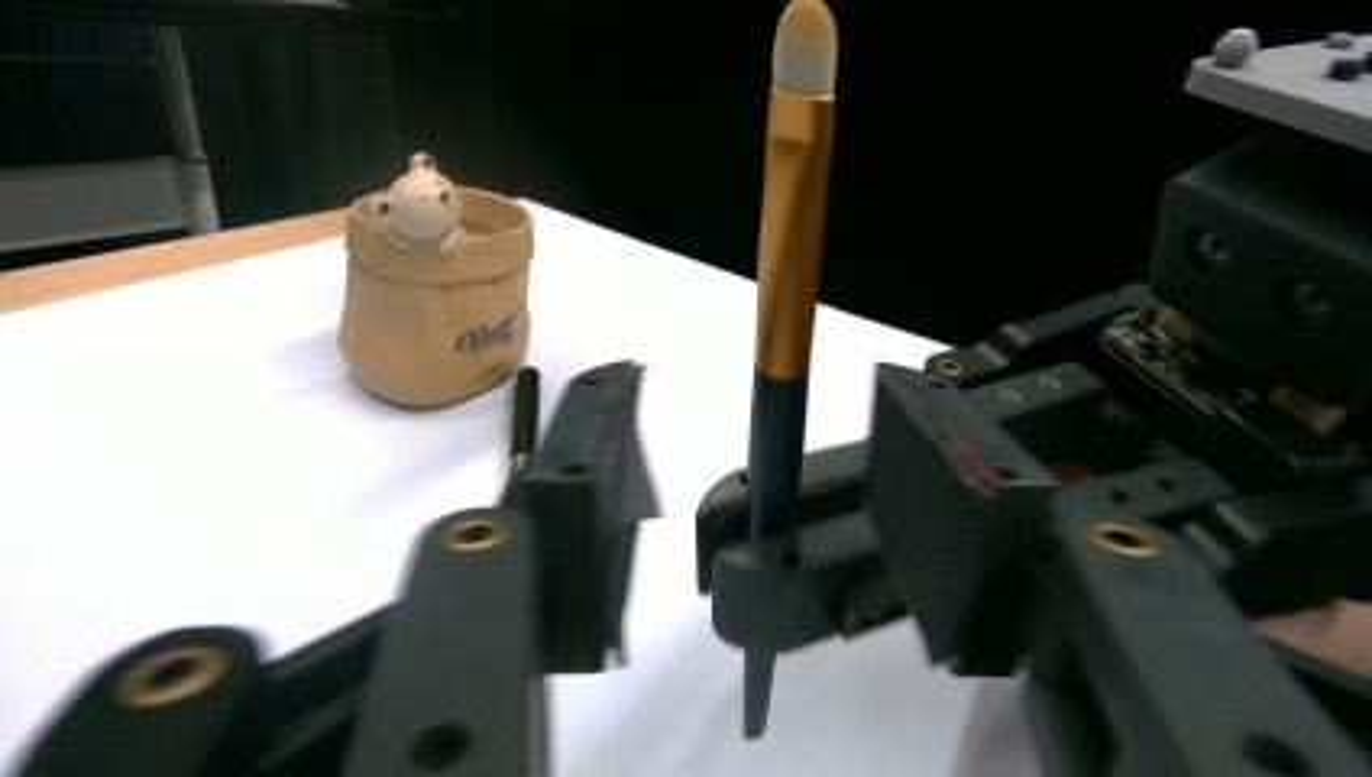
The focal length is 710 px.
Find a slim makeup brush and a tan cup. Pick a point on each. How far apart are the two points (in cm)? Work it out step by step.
Slim makeup brush: pixel (807, 33), depth ≈ 7.9 cm
Tan cup: pixel (435, 312), depth ≈ 28.7 cm
Gap in the image plane ≈ 11.7 cm
Depth gap = 28.7 - 7.9 = 20.8 cm
Total distance = √(gap in the image plane² + depth gap²) = √(11.7² + 20.8²) = 23.9 cm
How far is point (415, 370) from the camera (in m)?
0.295
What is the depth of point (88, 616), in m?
0.201
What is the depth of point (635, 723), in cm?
20.0
